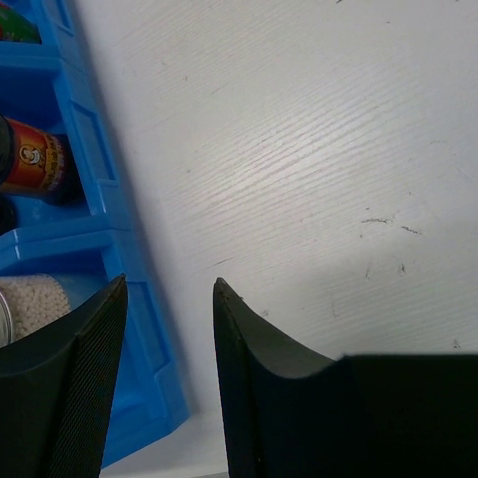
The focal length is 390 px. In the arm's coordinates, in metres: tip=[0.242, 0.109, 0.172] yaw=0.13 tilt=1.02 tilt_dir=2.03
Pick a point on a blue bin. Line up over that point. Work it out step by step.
Blue bin: pixel (38, 85)
Spot straight below the gripper: (276, 276)
Offset right in the picture ≈ -0.182 m
Offset up in the picture ≈ 0.156 m
Picture right, in the arm's axes = (cos(yaw), sin(yaw)) = (cos(0.13), sin(0.13)) = (0.992, 0.130)
Picture up, in the arm's axes = (-sin(yaw), cos(yaw)) = (-0.130, 0.992)
Move = offset right × picture right + offset up × picture up = -0.182 × (0.992, 0.130) + 0.156 × (-0.130, 0.992) = (-0.201, 0.131) m
New position = tip + move = (0.242, 0.109) + (-0.201, 0.131) = (0.041, 0.240) m
Distance to move = √((-0.201)² + 0.131²) = 0.240 m
Lined up to begin with (within 0.02 m)? 0.240 ≥ 0.02, so no
